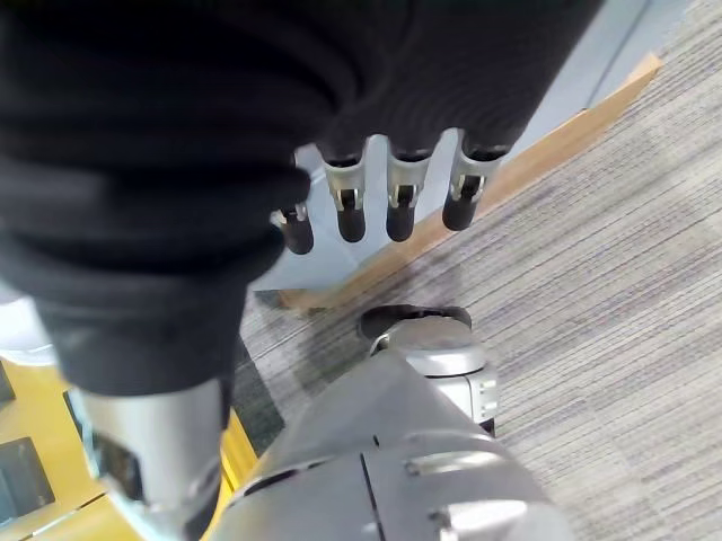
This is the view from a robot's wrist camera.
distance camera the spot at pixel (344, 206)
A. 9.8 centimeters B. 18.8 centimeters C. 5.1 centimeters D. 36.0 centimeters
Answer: B
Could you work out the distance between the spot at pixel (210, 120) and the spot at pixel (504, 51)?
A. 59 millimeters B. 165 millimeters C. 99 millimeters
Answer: A
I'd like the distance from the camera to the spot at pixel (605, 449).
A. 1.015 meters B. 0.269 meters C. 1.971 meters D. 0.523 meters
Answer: D
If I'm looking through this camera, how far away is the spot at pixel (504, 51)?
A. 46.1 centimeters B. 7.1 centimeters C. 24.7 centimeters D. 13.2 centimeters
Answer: B
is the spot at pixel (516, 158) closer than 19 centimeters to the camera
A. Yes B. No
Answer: B
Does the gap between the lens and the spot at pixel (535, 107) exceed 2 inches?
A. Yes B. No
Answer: A
